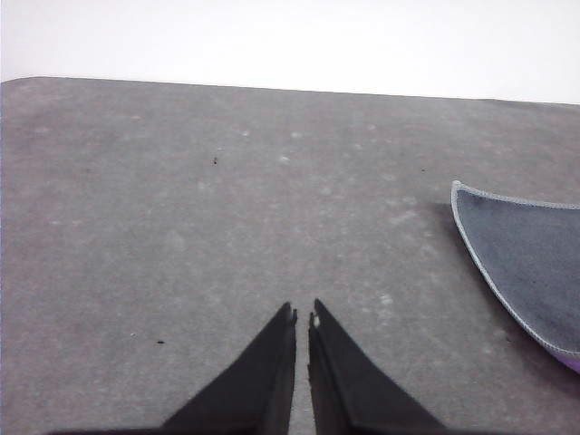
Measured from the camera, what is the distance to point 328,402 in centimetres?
8.4

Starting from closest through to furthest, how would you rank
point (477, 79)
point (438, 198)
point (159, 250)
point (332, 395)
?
point (332, 395) → point (159, 250) → point (438, 198) → point (477, 79)

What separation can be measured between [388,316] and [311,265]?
7.1 cm

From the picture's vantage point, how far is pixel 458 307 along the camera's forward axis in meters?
0.29

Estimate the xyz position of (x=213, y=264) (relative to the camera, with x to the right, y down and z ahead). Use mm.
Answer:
(-67, 36, 315)

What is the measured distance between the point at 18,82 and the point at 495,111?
2.496ft

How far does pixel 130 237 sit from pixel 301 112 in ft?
1.16

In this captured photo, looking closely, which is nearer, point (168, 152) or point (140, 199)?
point (140, 199)

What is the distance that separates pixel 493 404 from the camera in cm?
23.1

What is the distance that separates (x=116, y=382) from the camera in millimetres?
226

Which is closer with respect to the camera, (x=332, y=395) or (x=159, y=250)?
(x=332, y=395)

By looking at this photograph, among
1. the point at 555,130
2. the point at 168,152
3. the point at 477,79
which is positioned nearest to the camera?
the point at 168,152

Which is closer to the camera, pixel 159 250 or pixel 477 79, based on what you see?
pixel 159 250

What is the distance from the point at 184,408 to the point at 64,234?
0.31 m

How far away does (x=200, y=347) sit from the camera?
25.0cm

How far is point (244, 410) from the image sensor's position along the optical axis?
7.2 centimetres

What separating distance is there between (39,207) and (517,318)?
1.270 feet

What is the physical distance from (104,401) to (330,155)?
35.6cm

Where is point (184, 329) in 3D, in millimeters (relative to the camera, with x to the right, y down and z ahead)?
(-74, 71, 261)

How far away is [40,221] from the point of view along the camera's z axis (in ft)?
1.12

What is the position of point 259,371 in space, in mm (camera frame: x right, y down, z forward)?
(-9, 32, 85)

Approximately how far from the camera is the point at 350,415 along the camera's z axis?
0.07m

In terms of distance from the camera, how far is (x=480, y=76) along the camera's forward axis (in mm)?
704
